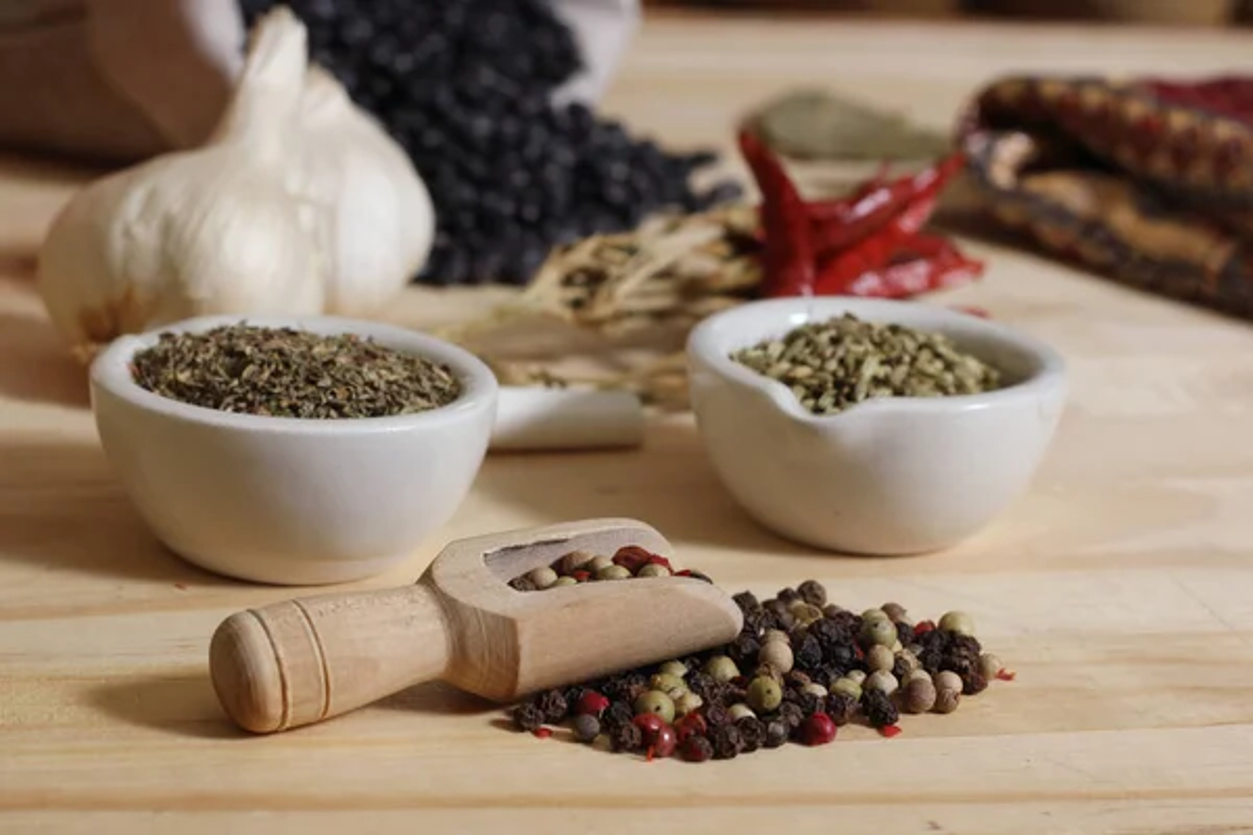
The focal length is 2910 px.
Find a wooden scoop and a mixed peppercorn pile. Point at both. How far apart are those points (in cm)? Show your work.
Wooden scoop: at (464, 629), depth ≈ 43.7 cm
Mixed peppercorn pile: at (765, 673), depth ≈ 44.8 cm
Gap across the image ≈ 4.6 cm
Depth gap = 44.8 - 43.7 = 1.1 cm
Straight-line distance = sqrt(gap across the image^2 + depth gap^2) = sqrt(4.6^2 + 1.1^2) = 4.7 cm
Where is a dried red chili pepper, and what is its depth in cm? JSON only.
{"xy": [782, 224], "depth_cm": 61.7}
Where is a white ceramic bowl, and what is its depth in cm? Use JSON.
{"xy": [293, 466], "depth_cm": 45.9}
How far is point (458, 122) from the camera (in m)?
0.677
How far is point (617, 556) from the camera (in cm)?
46.3
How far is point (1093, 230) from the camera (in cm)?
70.1
